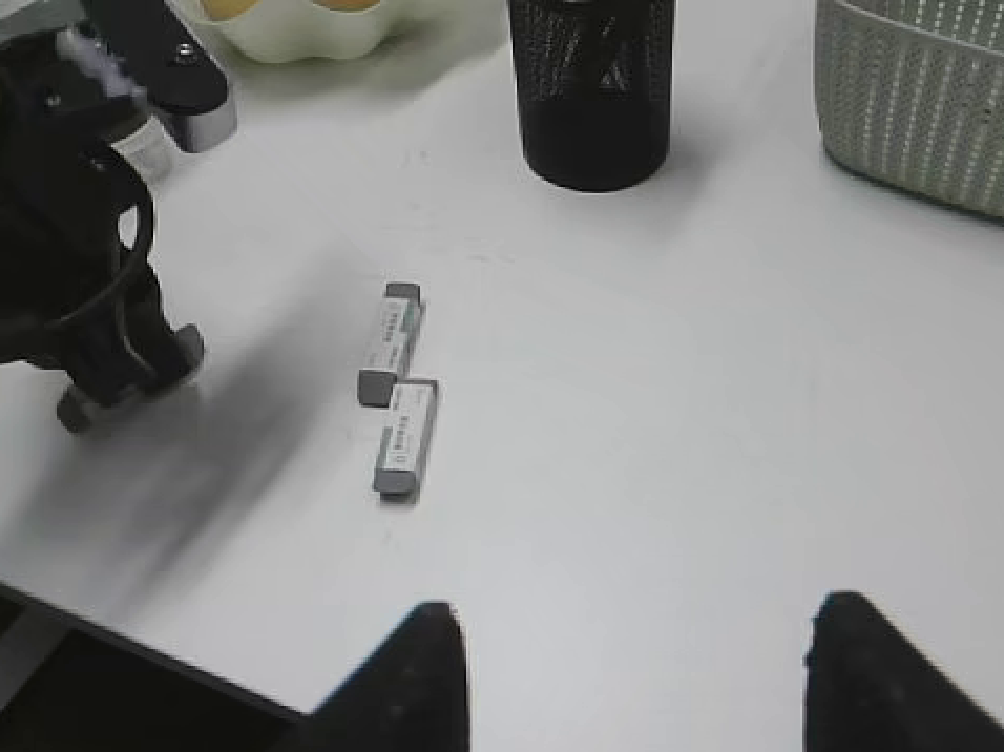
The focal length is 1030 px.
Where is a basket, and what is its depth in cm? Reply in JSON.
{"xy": [931, 110], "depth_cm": 46.2}
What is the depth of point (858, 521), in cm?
39.1
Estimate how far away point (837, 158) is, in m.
0.517
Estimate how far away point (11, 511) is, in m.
0.390
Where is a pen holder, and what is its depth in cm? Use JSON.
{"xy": [591, 57], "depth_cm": 45.7}
